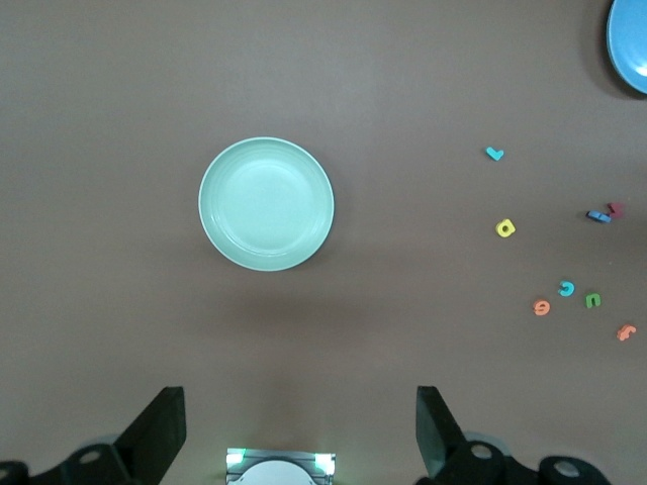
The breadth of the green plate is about 19.9 cm.
